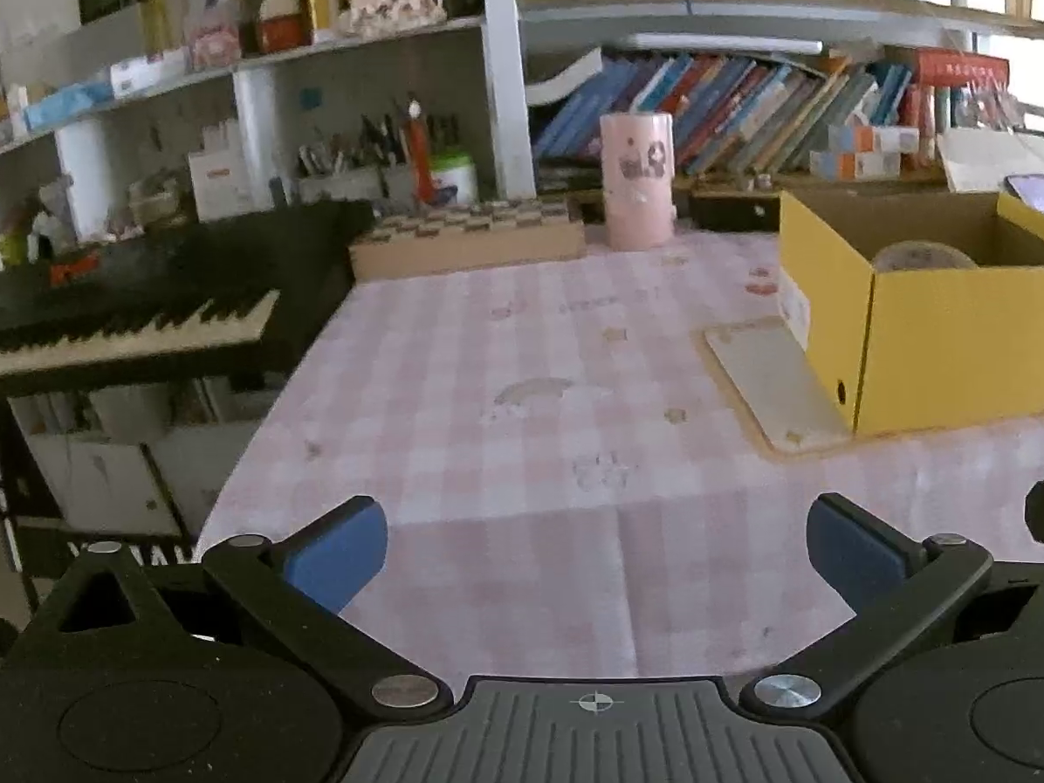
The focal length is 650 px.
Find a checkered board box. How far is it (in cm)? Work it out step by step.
Position in the image: (487, 235)
Edge pixels: (351, 250), (582, 224)
Size in the image = √((582 - 351)² + (250 - 224)²) = 232 px
True size ≈ 29.1 cm
Distance from the camera = focal length × true size / size in the image = 650 × 29.1 / 232 = 81.5 cm
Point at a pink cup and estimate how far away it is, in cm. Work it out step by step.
Position in the image: (637, 144)
Edge pixels: (635, 113), (642, 249)
Size in the image = √((642 - 635)² + (249 - 113)²) = 136 px
True size ≈ 16.9 cm
Distance from the camera = focal length × true size / size in the image = 650 × 16.9 / 136 = 80.8 cm
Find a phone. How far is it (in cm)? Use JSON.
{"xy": [1034, 191], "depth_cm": 75.3}
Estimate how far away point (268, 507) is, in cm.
39.1
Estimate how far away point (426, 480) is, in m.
0.415
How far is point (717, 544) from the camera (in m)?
0.405
